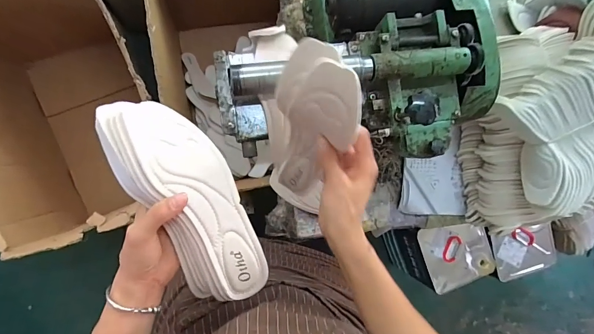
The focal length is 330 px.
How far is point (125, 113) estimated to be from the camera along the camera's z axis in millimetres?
305

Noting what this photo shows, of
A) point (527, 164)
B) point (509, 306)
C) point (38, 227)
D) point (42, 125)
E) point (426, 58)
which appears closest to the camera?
point (426, 58)

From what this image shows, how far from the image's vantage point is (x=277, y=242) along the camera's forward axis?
67.1 centimetres

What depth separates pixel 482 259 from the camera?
113.1cm

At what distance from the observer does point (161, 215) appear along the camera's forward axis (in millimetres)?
291

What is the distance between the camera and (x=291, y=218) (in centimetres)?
68.2

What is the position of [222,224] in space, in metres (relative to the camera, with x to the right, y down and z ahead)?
(-0.074, 0.056, 0.326)

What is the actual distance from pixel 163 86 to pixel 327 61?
649mm

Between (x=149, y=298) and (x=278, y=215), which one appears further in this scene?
(x=278, y=215)

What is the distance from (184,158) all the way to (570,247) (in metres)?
1.81

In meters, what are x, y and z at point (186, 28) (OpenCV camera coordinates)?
(-0.422, -0.528, 1.273)

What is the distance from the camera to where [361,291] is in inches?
13.98

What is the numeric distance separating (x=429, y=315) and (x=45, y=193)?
5.001 feet

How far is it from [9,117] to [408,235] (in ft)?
4.36

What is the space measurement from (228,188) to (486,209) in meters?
0.56

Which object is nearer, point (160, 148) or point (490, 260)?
point (160, 148)

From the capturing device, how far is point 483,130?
0.67 metres

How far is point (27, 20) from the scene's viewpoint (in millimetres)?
984

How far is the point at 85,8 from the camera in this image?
1053 mm

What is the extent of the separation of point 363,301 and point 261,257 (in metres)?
0.12

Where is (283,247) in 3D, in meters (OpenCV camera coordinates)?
(-0.028, 0.160, 0.653)

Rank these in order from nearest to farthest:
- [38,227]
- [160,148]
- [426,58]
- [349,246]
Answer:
[160,148]
[349,246]
[426,58]
[38,227]

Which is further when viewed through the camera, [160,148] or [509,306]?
[509,306]
